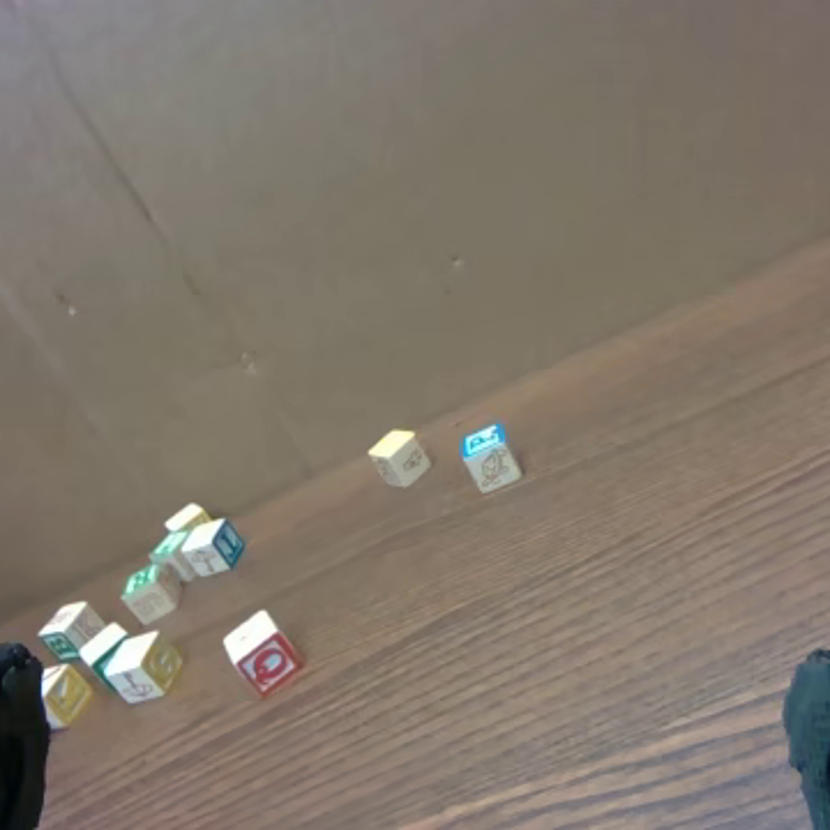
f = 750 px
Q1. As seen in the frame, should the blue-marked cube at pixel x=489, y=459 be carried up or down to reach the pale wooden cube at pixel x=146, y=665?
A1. Down

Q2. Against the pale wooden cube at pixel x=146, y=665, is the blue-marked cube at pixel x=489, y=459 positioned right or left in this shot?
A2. Right

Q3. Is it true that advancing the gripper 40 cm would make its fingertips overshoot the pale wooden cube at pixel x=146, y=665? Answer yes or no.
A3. Yes

